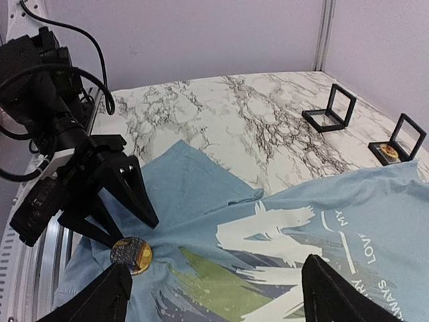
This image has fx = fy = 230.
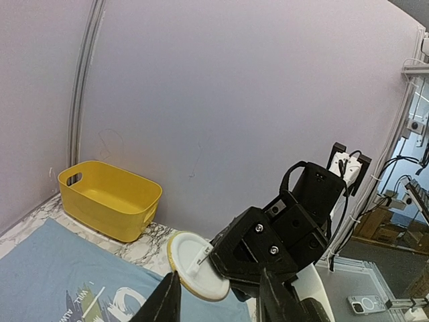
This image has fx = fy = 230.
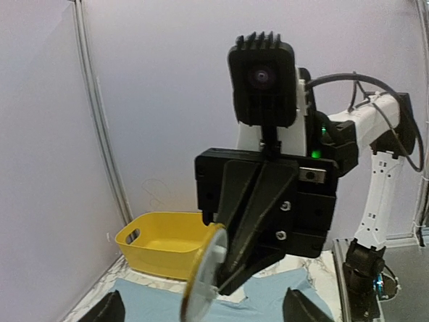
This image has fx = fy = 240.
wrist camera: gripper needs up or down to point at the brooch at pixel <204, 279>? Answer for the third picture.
Up.
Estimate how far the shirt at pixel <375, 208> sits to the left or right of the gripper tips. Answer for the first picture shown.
Right: 240 millimetres.
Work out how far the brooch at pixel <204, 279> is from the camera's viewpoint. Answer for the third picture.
85 millimetres.
